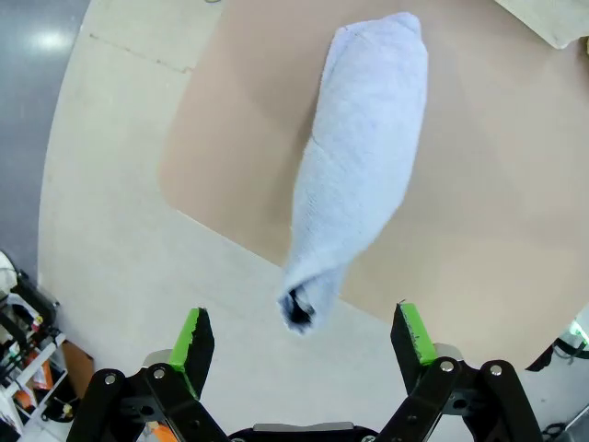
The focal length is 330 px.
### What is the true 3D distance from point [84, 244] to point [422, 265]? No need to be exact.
About 1722 millimetres.

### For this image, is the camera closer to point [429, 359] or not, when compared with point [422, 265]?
Yes.

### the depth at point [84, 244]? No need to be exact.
About 1531 millimetres.

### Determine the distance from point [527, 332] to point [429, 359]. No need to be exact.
About 406 millimetres.

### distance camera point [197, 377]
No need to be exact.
About 112 millimetres.

